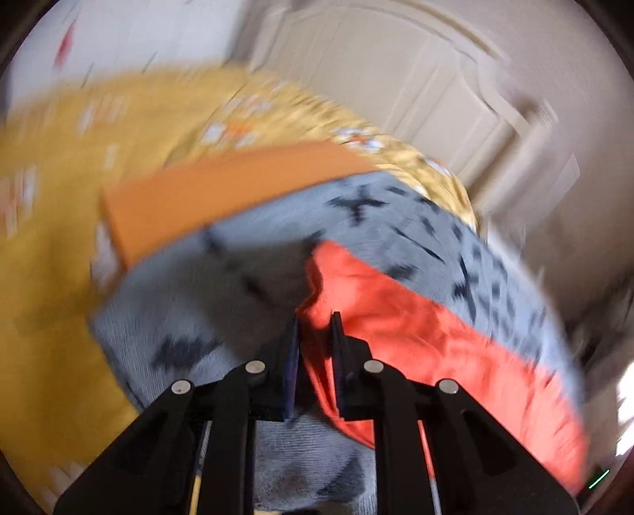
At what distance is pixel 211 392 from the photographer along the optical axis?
2.76 inches

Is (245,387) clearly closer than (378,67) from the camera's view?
Yes

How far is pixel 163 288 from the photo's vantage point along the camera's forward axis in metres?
0.19

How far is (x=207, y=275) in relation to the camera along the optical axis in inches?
8.28

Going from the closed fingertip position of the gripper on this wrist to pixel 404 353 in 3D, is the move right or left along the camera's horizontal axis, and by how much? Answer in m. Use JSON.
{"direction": "right", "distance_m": 0.078}

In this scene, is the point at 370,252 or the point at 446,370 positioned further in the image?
the point at 370,252

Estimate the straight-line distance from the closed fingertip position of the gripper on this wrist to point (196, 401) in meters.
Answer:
0.08

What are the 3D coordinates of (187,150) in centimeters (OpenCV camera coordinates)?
(-26.0, -22.4, 41.0)

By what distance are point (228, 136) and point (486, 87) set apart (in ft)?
3.02

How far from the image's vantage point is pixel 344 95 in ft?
3.12

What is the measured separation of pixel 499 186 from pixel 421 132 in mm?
379

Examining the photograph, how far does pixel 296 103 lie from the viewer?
0.84 m

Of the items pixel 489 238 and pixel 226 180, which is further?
pixel 489 238

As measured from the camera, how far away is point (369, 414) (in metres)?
0.07

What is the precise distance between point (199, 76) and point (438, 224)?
1.15m

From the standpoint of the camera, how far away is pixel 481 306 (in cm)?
31.7

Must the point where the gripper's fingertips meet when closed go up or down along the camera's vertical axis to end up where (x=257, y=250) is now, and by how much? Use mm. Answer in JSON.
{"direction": "up", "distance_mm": 46}

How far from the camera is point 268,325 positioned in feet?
0.67

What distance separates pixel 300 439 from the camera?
0.449 ft

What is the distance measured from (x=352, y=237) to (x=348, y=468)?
0.27m

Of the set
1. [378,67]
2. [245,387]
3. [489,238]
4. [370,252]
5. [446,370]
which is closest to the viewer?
[245,387]

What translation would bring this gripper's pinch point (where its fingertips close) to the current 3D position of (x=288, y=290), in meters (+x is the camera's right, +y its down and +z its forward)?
(-0.027, -0.007, 0.107)

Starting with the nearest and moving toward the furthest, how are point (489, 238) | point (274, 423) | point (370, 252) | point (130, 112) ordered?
point (274, 423), point (370, 252), point (130, 112), point (489, 238)

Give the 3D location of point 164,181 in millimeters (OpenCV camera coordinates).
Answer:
(-212, -112, 283)

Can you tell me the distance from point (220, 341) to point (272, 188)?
242mm

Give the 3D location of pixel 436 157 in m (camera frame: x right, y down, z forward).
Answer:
(0.488, -0.422, 0.843)

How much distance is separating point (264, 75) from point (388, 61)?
70.5 centimetres
